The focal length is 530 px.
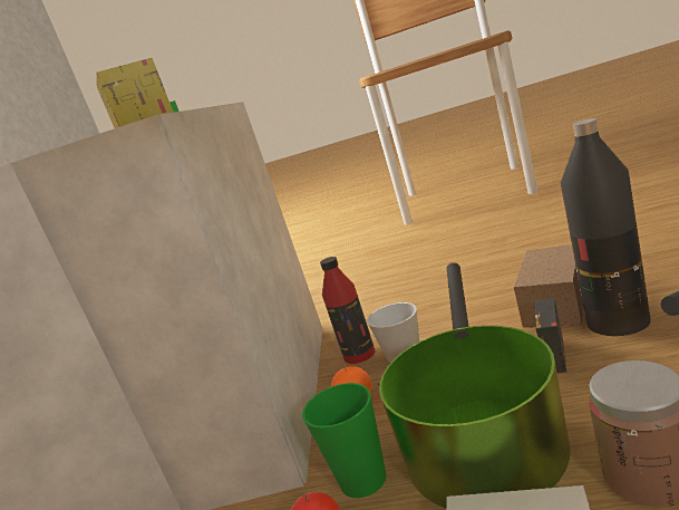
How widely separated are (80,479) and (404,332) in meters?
0.494

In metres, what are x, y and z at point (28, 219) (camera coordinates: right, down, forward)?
(-0.331, -0.038, 0.570)

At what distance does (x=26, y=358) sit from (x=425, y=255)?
37.88 inches

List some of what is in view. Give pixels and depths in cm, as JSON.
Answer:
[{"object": "box", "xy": [551, 330], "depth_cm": 71.9}, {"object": "cup", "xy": [348, 439], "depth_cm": 59.7}, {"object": "jar", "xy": [644, 433], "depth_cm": 47.3}, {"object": "pot", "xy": [472, 392], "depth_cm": 72.7}]

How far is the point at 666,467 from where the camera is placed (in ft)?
1.577

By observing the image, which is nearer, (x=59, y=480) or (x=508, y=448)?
(x=508, y=448)

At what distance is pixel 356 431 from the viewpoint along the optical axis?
59.7 cm

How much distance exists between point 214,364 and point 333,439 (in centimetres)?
16.5

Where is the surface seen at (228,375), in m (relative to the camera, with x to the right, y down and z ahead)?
(-0.133, 0.144, 0.636)

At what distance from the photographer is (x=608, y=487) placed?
54.1 cm

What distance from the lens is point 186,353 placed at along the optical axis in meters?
0.628

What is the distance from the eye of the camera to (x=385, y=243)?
1.547m

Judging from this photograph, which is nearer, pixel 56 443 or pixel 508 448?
pixel 508 448

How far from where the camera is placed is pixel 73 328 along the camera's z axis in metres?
0.602

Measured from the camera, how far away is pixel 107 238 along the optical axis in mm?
587

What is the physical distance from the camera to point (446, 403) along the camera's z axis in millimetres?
728

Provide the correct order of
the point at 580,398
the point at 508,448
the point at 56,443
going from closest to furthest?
the point at 508,448 < the point at 56,443 < the point at 580,398

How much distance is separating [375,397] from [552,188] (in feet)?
3.350
